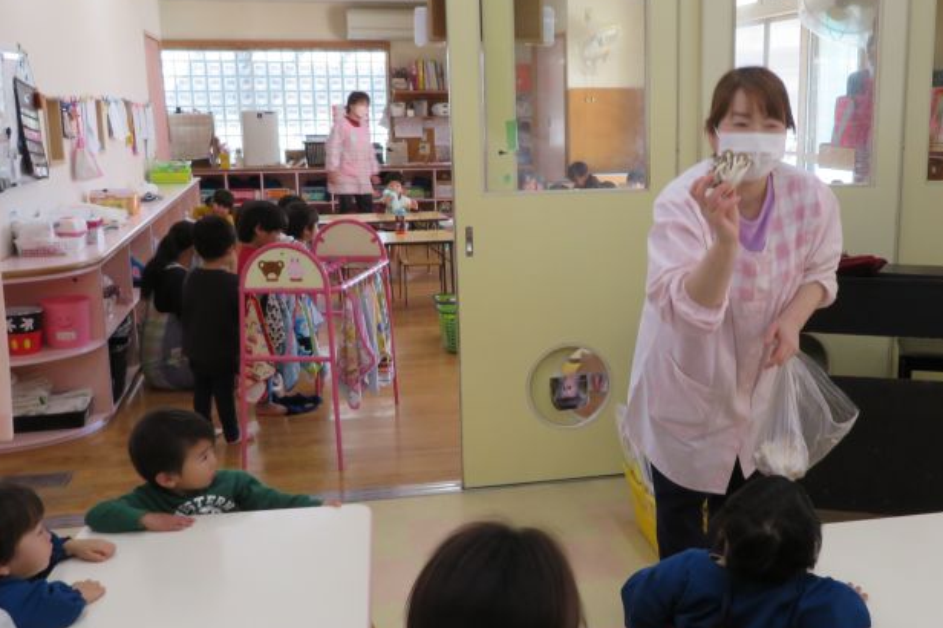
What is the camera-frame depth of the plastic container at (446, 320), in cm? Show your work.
Opposite edges: (445, 293), (452, 354)
Actual size parallel to the image plane ≈ 35.2 cm
Apparent size = √((452 − 445)² + (354 − 293)²) = 61 px
Focal length ≈ 1050 px
Depth = focal length × actual size ÷ apparent size = 1050 × 35.2 ÷ 61 = 605.9 cm
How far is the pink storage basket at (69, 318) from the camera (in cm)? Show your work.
Opposite edges: (66, 295), (66, 349)
Actual size parallel to the image plane ≈ 23.4 cm
Apparent size = 349 − 295 = 54 px
Depth = focal length × actual size ÷ apparent size = 1050 × 23.4 ÷ 54 = 455.0 cm
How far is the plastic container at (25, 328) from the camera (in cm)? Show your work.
Opposite edges: (25, 306), (25, 356)
Actual size parallel to the image plane ≈ 21.1 cm
Apparent size = 356 − 306 = 50 px
Depth = focal length × actual size ÷ apparent size = 1050 × 21.1 ÷ 50 = 443.1 cm
